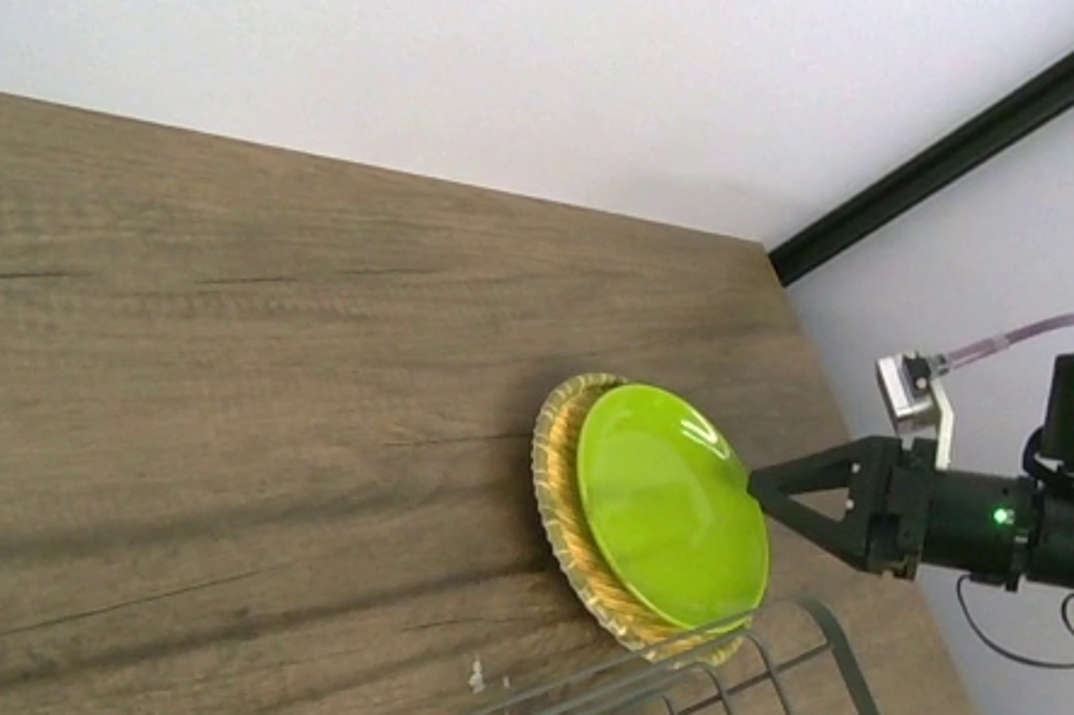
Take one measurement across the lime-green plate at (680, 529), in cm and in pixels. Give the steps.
Actual span ≈ 14.6 cm
Edges: (627, 386), (711, 622)
Span in pixels = √((711 − 627)² + (622 − 386)²) = 251 px
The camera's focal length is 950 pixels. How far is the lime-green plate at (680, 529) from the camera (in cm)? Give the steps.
Depth = focal length × actual span / span in pixels = 950 × 14.6 / 251 = 55.3 cm
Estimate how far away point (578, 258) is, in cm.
63.8
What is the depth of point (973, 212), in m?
0.789
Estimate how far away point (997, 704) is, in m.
0.803
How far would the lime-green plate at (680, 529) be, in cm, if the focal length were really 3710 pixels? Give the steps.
Depth = focal length × actual span / span in pixels = 3710 × 14.6 / 251 = 215.8 cm
